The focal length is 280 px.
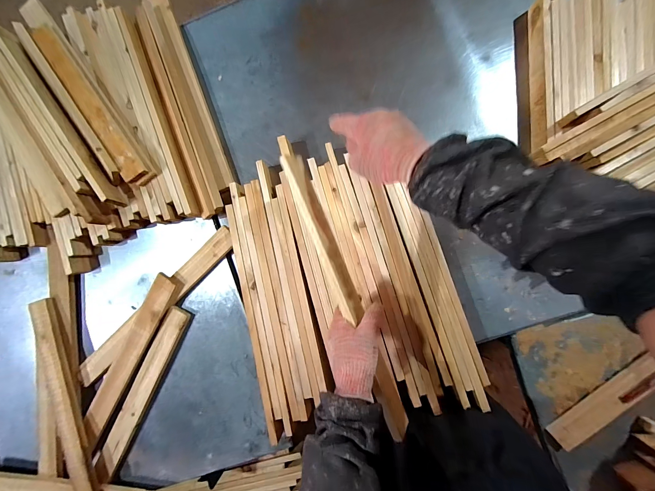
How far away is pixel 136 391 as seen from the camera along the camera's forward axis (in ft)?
2.065

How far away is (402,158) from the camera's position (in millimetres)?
325

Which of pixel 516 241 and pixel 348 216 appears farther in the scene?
pixel 348 216

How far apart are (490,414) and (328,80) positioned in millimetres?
746

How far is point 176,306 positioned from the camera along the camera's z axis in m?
0.628

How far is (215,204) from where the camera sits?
59.7cm

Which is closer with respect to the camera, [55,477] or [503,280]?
[503,280]

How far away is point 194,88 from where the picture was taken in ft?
2.101

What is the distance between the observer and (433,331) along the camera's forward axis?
1.758 feet

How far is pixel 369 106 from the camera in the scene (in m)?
0.614

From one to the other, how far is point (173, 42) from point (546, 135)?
829 millimetres

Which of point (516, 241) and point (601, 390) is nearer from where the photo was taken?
point (516, 241)

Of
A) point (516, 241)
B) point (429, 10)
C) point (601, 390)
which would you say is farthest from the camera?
point (429, 10)

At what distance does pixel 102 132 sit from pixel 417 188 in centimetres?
66.7

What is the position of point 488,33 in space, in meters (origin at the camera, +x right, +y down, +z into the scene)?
(0.341, -0.448, 0.585)

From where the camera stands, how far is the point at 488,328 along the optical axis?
571mm

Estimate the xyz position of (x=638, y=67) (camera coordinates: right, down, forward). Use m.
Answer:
(0.565, -0.323, 0.503)

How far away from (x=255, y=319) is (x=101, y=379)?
16.18 inches

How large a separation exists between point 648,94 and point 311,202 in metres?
0.588

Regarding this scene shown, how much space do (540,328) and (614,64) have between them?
514 millimetres

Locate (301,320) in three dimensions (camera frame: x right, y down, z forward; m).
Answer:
(-0.052, 0.153, 0.567)

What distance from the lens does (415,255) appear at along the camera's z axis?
547mm

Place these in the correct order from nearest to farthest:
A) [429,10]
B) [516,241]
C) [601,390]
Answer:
[516,241]
[601,390]
[429,10]
